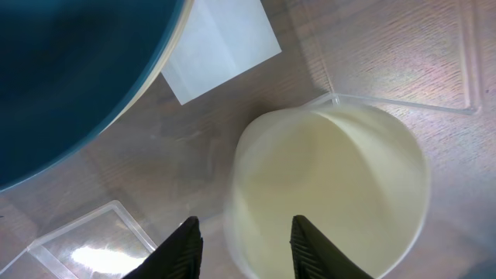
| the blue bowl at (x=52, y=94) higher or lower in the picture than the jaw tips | Higher. |
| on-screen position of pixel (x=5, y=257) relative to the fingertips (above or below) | Below. |
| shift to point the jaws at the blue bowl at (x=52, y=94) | Left: 8.1 centimeters, up: 4.4 centimeters. |
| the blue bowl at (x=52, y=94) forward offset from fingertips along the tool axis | 3.0 centimeters. |
